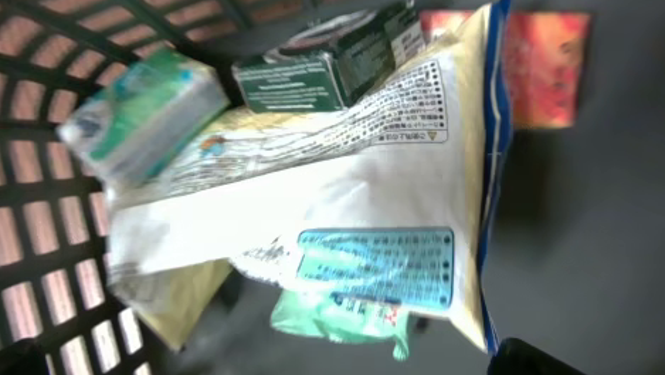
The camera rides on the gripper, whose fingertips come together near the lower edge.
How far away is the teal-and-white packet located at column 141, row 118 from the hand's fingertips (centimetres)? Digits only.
15.4
